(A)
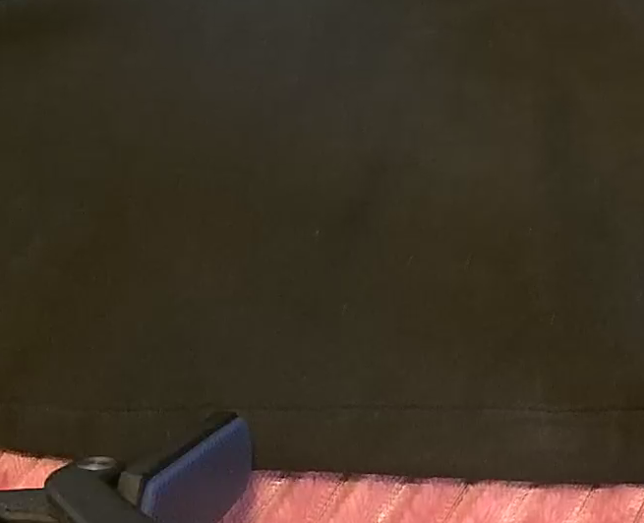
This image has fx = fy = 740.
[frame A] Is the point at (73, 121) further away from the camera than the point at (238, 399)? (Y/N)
Y

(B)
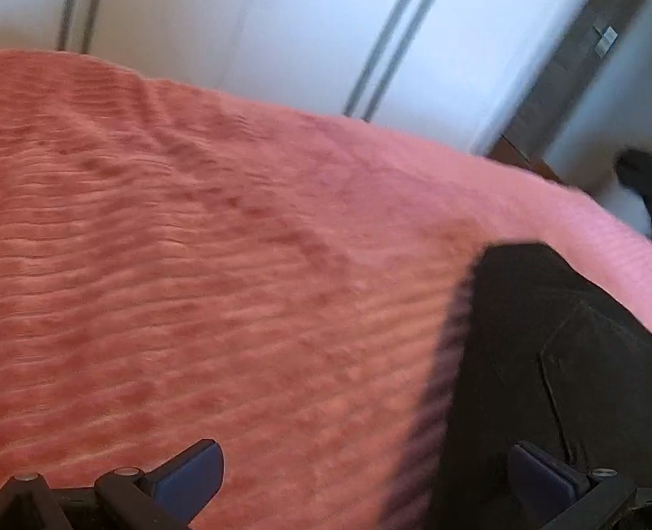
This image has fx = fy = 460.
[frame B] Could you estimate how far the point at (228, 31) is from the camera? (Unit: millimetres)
1131 millimetres

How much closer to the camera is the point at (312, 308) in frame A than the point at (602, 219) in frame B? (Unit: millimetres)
464 millimetres

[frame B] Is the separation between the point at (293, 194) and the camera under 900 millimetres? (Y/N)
Y

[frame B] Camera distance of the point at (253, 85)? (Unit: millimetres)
1256 millimetres

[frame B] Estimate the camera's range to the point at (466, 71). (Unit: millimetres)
1346 millimetres

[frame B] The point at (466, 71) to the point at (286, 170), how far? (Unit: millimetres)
1181 millimetres

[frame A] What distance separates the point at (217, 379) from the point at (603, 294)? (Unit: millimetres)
95 millimetres

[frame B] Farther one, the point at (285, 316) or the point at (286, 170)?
The point at (286, 170)

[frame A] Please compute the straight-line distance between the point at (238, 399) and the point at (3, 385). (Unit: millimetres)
70 millimetres

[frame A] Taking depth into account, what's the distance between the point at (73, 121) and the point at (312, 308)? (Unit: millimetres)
113 millimetres

